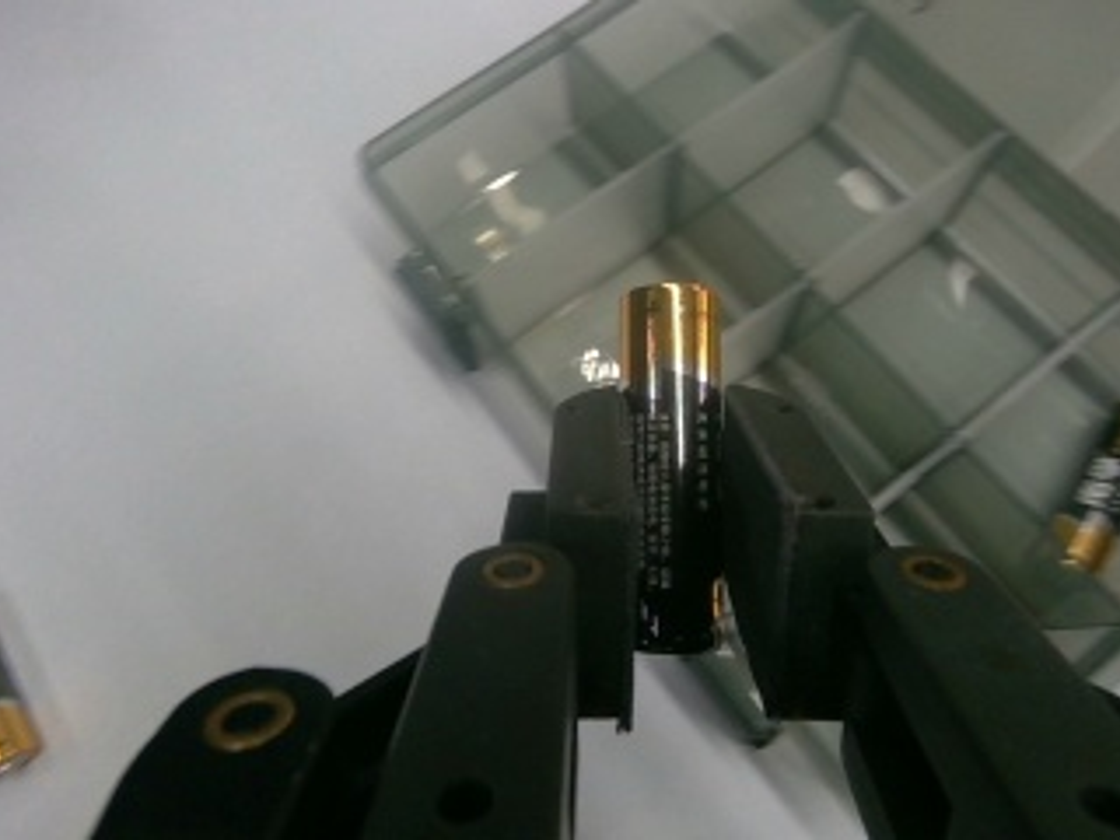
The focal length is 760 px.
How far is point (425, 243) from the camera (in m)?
0.183
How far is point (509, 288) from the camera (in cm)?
19.0
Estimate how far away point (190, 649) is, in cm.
19.7
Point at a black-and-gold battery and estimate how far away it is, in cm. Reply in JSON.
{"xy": [670, 309], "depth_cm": 8.8}
